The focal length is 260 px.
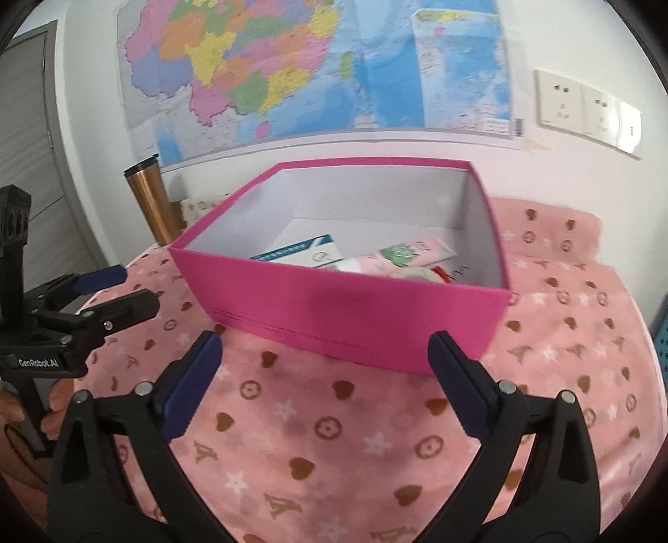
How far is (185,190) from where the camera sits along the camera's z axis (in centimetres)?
56.6

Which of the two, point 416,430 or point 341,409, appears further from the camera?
point 341,409

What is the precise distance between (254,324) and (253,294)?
51 mm

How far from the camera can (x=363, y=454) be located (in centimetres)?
14.3

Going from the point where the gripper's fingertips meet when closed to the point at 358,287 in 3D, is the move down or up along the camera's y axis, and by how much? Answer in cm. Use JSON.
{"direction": "up", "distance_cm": 2.1}

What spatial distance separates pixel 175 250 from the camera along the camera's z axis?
0.713 feet

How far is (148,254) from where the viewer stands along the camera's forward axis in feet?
1.508

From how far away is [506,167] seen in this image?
0.932 feet

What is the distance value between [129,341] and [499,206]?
547 millimetres

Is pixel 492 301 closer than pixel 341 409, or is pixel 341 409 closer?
pixel 492 301

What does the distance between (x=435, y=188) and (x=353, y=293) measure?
241 millimetres

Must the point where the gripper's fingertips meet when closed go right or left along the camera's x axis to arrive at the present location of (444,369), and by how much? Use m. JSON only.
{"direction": "right", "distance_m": 0.046}

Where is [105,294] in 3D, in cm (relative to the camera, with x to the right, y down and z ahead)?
(-41.9, 6.2, 35.7)

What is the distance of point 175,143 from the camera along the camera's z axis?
1.613 ft

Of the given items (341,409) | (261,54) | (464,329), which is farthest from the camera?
(261,54)

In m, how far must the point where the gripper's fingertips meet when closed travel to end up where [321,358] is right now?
0.106

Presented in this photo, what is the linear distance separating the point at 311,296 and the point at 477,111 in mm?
326

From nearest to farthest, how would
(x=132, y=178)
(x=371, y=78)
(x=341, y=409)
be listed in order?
(x=341, y=409), (x=371, y=78), (x=132, y=178)

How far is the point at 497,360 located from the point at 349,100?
372mm

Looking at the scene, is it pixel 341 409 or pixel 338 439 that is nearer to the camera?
pixel 338 439

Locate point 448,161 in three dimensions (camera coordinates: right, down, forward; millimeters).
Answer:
(160, -131, 286)

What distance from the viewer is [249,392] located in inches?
7.86

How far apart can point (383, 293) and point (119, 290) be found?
471 millimetres

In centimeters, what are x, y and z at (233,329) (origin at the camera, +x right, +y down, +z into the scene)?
(-10.1, 7.5, 26.6)

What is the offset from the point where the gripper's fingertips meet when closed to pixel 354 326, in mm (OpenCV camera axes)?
(21, 9, 49)

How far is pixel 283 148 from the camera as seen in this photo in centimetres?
41.0

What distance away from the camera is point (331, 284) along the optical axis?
15.9 cm
